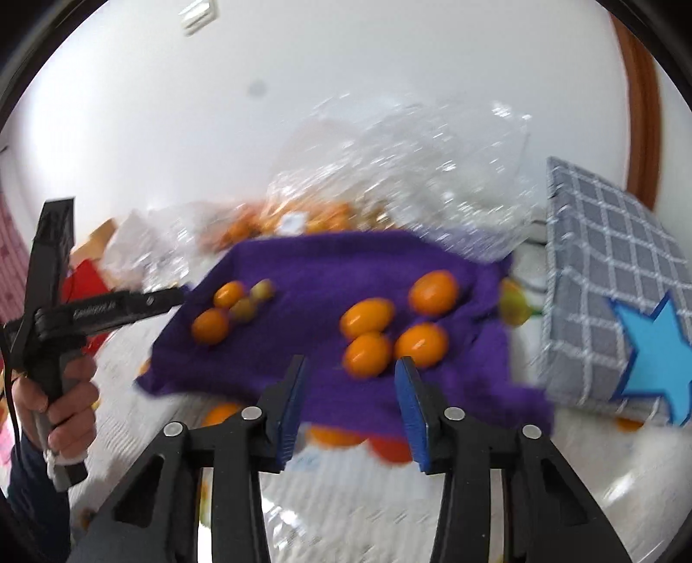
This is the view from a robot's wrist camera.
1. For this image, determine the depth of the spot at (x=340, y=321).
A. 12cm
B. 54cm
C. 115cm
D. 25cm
D
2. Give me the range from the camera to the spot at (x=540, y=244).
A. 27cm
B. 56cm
A
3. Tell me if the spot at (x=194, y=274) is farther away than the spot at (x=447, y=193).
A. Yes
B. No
A
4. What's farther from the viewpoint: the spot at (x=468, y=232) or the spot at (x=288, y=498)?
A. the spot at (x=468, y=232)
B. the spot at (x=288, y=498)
A
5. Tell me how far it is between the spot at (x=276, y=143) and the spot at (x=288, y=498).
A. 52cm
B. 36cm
A
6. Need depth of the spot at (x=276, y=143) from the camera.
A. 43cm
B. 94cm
A
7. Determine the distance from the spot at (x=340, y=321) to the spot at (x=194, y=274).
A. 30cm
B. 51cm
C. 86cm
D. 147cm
A
